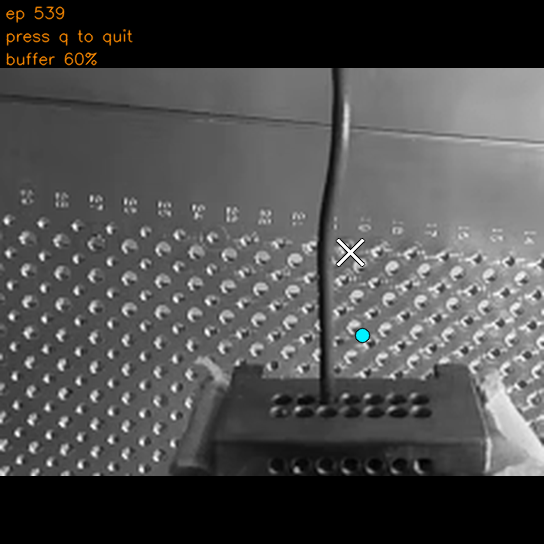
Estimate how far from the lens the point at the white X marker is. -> 44.4 cm.
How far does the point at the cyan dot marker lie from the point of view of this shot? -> 45.7 cm.
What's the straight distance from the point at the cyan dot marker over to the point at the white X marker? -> 5.4 cm.
